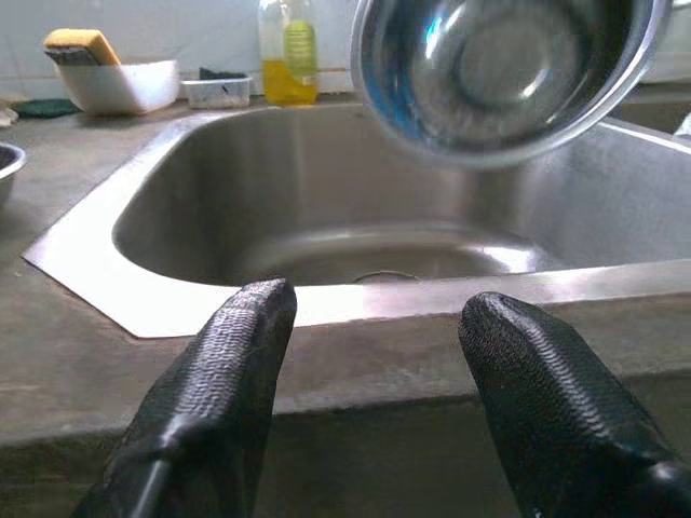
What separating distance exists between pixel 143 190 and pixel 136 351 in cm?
18.8

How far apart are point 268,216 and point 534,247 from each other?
0.342m

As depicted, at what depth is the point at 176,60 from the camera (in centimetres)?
58.6

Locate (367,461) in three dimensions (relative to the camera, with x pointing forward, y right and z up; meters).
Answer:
(0.128, 0.006, -0.059)

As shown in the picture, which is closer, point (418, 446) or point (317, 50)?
point (418, 446)

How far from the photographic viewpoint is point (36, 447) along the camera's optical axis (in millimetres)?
111

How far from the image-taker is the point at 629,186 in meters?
0.419

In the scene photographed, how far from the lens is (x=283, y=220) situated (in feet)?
1.942

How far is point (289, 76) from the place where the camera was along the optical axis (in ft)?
1.795

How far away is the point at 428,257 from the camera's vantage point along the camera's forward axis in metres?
0.573

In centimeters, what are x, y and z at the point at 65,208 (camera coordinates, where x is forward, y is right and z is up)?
(25.2, -16.3, 3.0)

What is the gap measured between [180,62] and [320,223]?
28.7cm

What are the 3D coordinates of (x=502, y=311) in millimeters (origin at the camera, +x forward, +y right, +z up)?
(85, 30, -10)

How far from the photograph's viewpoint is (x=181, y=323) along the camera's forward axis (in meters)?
0.146

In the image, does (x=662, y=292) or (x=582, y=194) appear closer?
(x=662, y=292)

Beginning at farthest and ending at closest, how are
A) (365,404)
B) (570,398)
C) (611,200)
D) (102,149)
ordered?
1. (611,200)
2. (102,149)
3. (365,404)
4. (570,398)

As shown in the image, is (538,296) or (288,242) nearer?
(538,296)

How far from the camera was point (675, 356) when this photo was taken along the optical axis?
0.130 metres

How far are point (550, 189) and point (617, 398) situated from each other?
52.2cm

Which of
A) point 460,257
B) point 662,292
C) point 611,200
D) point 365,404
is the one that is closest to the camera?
point 365,404

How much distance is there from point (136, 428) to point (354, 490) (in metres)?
0.097

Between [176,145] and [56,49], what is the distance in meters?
0.206

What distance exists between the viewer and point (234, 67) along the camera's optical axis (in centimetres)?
59.9
